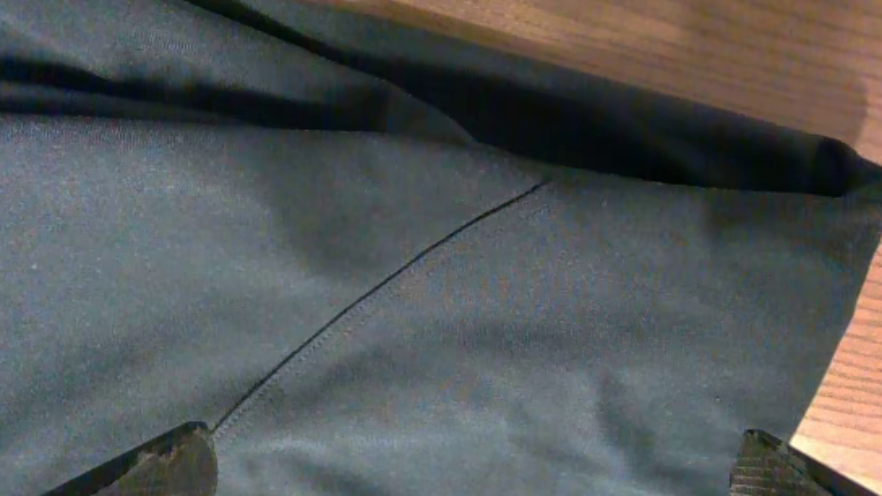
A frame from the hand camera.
I need to move sideways to line up with the black fabric near 445,312, and the move is 0.9 centimetres left.
Measured along the approach axis, the fingertips are short of the black fabric near 445,312 by 7.1 centimetres.
